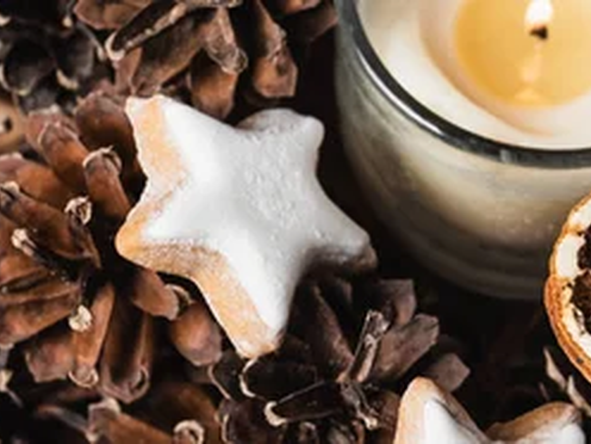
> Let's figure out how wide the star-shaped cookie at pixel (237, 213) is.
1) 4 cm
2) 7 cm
1) 4 cm
